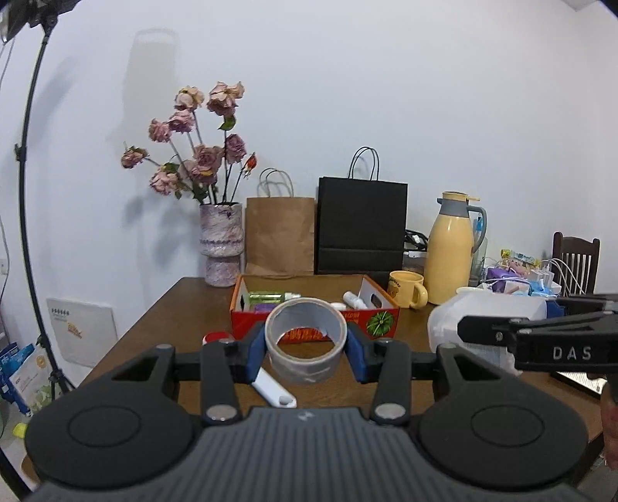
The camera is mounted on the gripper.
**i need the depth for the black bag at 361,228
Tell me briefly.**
The black bag at 361,228 sits 803 mm from the camera.

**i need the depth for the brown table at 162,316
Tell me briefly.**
The brown table at 162,316 sits 601 mm from the camera.

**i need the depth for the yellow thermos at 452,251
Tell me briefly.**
The yellow thermos at 452,251 sits 697 mm from the camera.

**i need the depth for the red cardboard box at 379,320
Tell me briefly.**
The red cardboard box at 379,320 sits 546 mm from the camera.

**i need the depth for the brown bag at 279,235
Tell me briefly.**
The brown bag at 279,235 sits 839 mm from the camera.

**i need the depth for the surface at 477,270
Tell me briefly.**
The surface at 477,270 sits 893 mm from the camera.

